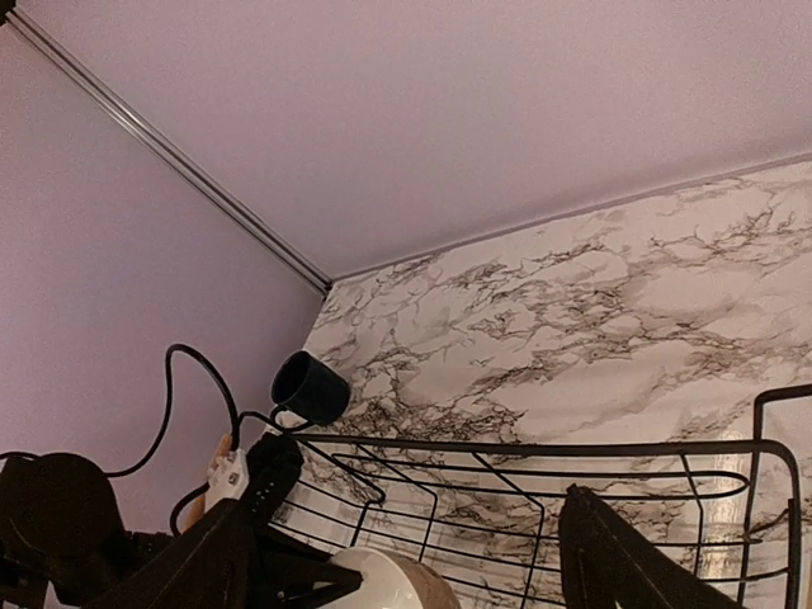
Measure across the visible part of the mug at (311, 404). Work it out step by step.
Actual size ≈ 11.3 cm
Opposite edges: (274, 378), (334, 420)
Size in the image = sqrt((334 - 274)^2 + (420 - 378)^2) = 73 px
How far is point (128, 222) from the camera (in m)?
0.704
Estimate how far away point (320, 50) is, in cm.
49.6
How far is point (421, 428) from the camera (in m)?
0.510
